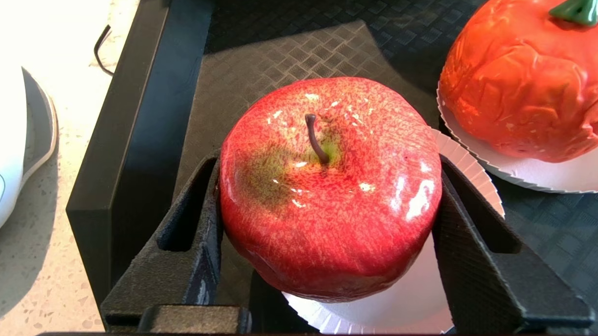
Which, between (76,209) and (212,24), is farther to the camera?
(212,24)

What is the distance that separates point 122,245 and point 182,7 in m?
0.170

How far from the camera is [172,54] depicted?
210 mm

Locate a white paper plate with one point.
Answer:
(466, 157)

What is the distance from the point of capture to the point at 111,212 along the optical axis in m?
0.152

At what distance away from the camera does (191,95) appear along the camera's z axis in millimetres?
225

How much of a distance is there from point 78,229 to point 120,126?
2.26 inches

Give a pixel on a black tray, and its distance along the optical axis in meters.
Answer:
(127, 137), 0.168 meters

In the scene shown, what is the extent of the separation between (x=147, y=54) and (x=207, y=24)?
0.078 m

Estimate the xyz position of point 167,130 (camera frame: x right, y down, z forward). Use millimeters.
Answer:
(-83, -24, 198)

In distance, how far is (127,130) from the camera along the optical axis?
0.170m

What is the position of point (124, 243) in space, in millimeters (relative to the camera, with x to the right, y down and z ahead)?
(-88, 38, 156)

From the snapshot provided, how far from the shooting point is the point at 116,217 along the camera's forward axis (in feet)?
0.498

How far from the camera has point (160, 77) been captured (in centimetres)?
19.6

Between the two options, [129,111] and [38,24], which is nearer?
[129,111]

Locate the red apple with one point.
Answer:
[330, 186]

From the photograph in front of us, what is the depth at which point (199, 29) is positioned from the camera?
9.57 inches

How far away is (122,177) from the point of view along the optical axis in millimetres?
160

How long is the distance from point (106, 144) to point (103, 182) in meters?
0.023
